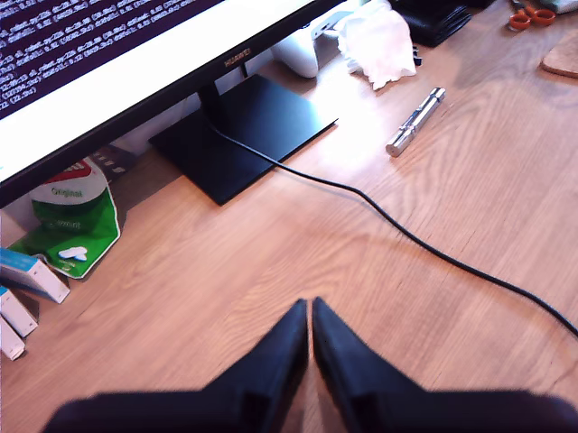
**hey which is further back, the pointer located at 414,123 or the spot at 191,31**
the pointer located at 414,123

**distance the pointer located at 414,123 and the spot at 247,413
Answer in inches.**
about 17.3 in

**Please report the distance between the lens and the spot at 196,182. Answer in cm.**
about 47.2 cm

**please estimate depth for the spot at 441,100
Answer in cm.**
about 48.1 cm

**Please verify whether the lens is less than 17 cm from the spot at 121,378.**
no

